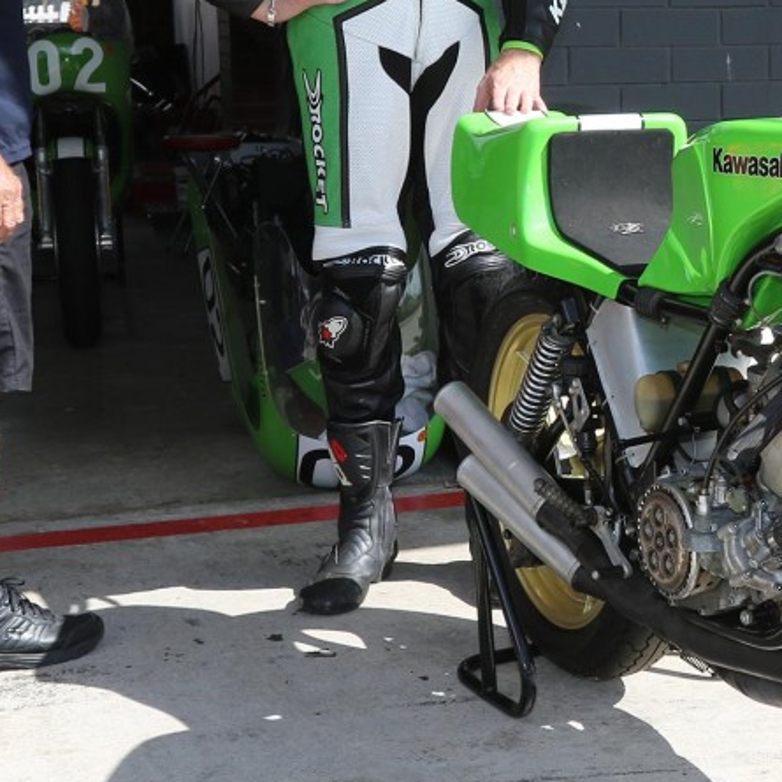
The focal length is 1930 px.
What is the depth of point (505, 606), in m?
3.348
